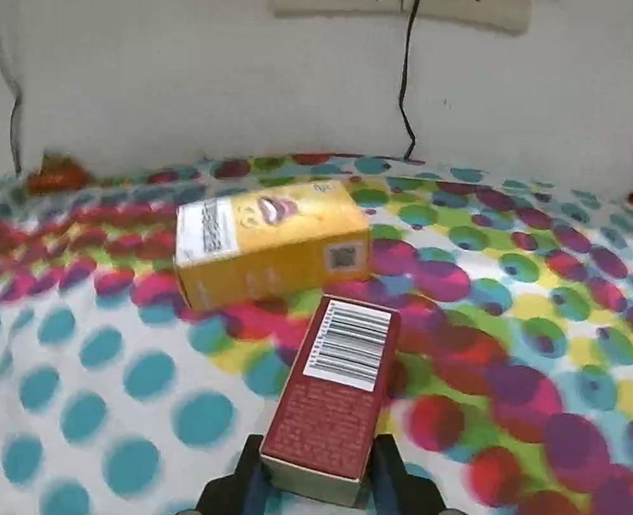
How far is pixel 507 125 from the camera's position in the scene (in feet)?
0.86

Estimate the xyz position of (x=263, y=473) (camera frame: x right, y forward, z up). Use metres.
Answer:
(-0.015, 0.096, -0.060)

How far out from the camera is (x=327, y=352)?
0.12 metres

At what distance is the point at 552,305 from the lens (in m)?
0.17

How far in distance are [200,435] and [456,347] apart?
109mm

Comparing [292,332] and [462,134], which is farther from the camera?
[462,134]

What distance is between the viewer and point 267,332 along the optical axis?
0.16 meters

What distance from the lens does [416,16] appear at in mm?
225

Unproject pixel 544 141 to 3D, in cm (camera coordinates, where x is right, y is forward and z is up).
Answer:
(17.4, 26.1, 10.0)

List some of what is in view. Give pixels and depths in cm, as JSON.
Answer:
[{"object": "dark red carton", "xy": [335, 395], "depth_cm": 10.3}, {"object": "spotted cloth", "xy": [71, 411], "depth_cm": 13.3}, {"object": "yellow carton", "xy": [272, 245], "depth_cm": 16.3}]

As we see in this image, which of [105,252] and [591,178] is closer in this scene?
[105,252]

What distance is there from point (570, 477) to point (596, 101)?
0.888 feet

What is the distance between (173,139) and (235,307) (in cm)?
19.8

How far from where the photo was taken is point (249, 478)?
0.08 meters

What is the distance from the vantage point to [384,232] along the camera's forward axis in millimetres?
218

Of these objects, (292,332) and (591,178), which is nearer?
(292,332)

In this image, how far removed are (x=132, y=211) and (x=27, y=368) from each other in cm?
13.8

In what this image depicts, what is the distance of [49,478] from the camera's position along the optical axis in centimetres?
10.8
